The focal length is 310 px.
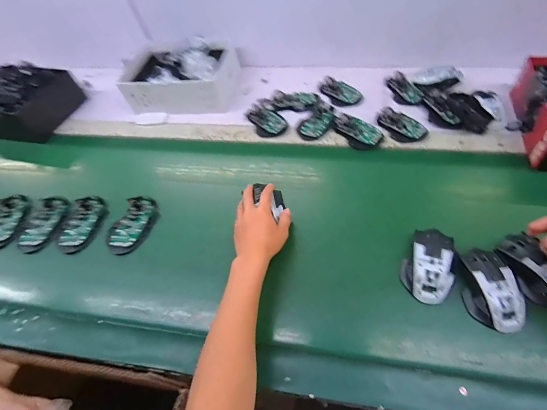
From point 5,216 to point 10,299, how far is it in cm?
19.2

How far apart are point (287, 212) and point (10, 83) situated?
0.728 metres

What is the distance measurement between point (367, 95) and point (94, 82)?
0.772 m

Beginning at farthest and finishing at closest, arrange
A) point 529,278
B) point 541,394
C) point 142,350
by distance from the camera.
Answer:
point 142,350 → point 529,278 → point 541,394

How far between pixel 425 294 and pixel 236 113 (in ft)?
1.884

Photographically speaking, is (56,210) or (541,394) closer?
(541,394)

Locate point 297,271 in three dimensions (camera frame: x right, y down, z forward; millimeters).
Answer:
(53, 137, 632)

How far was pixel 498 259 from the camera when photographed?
417mm

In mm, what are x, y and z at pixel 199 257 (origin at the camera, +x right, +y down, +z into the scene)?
(-148, 108, 659)

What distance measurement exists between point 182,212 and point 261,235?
253 mm

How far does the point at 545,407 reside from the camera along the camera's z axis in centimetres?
33.3

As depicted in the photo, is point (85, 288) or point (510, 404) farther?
point (85, 288)

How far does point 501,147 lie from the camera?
56.1 centimetres

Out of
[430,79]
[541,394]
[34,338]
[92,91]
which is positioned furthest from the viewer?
[92,91]

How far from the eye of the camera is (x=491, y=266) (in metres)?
0.406

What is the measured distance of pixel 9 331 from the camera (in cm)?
52.5

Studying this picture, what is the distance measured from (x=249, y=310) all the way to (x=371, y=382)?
18.5cm

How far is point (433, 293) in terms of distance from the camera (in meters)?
0.419

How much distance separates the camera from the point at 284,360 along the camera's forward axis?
43.3 centimetres

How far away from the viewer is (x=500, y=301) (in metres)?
0.384

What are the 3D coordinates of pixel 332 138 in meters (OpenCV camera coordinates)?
(0.130, -0.143, 0.657)

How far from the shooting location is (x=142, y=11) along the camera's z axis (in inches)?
32.86

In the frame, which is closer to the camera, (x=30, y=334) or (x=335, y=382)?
(x=335, y=382)
